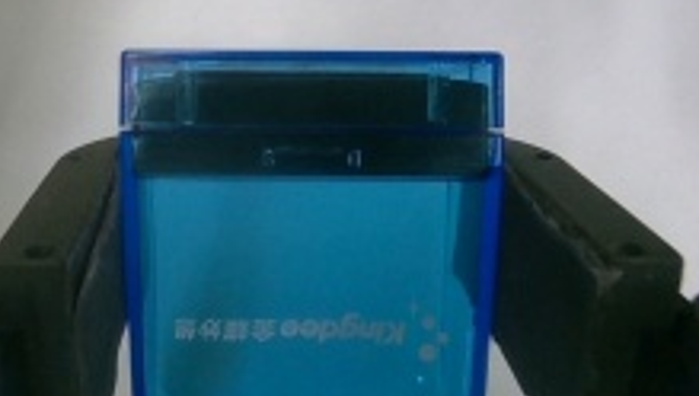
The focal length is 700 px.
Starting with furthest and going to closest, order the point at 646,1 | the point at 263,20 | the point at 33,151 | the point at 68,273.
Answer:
the point at 646,1 → the point at 263,20 → the point at 33,151 → the point at 68,273

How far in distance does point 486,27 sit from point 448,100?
0.127 m

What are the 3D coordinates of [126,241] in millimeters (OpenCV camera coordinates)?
(-27, 5, 80)

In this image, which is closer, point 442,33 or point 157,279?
point 157,279

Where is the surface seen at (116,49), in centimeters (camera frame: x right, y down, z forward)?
(-6.1, -3.9, 17.2)

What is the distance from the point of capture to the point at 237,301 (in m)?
0.080

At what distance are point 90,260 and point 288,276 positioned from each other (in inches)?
0.89

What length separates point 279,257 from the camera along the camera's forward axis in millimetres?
81

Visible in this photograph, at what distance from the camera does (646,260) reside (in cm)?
7.2

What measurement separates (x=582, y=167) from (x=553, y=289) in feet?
0.388

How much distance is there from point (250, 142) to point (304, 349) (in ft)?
0.081

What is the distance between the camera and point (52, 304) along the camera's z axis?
6.4 cm

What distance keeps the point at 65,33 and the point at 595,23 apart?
15.0 cm

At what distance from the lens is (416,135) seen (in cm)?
8.3

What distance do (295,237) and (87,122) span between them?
4.06 inches

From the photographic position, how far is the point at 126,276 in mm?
81

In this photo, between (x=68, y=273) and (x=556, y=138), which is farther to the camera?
(x=556, y=138)

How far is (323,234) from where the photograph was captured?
8.1 cm

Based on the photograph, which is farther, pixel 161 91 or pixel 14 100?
pixel 14 100

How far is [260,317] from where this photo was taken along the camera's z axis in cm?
8.1

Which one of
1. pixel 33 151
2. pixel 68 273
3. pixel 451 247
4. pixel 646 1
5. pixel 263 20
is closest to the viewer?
pixel 68 273

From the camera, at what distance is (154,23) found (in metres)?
0.178

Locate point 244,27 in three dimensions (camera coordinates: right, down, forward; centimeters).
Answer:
(-2.9, -4.6, 18.4)
